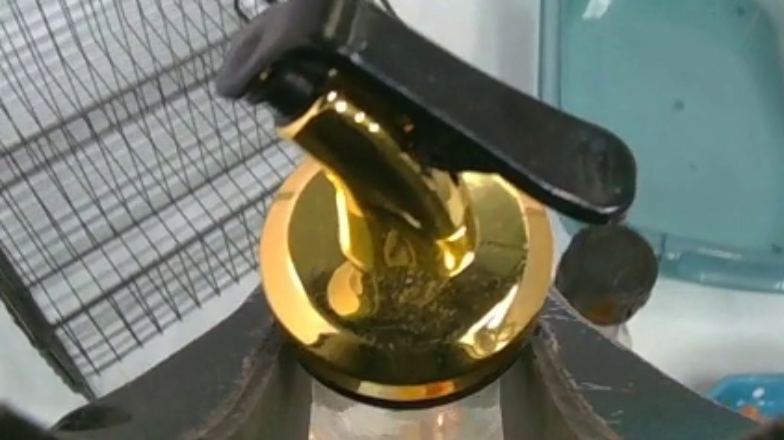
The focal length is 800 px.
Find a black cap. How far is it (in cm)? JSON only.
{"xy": [606, 275], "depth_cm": 26.7}
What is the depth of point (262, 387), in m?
0.086
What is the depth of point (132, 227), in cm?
53.1
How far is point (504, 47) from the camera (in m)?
0.655
